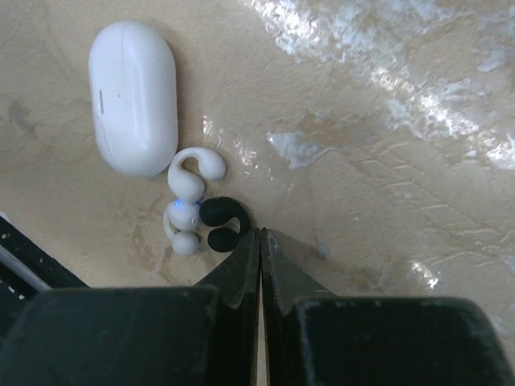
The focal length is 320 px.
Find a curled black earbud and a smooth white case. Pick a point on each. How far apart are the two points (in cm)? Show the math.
Curled black earbud: pixel (217, 211), depth ≈ 14.7 cm
Smooth white case: pixel (131, 59), depth ≈ 12.8 cm
Difference in the image plane ≈ 7.0 cm
Depth difference = 14.7 - 12.8 = 1.9 cm
Total distance = sqrt(difference in the image plane^2 + depth difference^2) = sqrt(7.0^2 + 1.9^2) = 7.3 cm
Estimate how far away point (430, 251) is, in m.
0.132
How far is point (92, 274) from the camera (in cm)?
19.0
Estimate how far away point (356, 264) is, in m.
0.143
